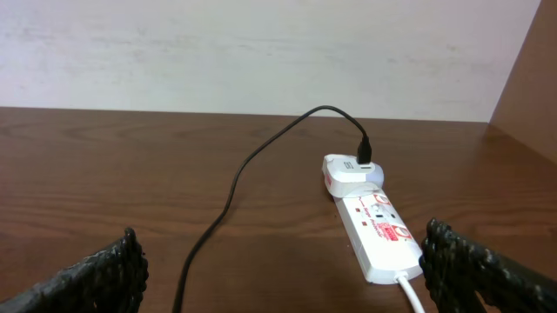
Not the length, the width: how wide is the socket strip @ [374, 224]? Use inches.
2.4 inches

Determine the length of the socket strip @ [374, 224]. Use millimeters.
97 millimeters

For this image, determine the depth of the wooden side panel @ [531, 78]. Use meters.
0.558 meters

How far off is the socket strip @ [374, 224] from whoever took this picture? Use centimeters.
30.4 centimeters

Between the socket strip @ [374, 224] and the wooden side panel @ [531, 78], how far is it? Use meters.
0.528 meters

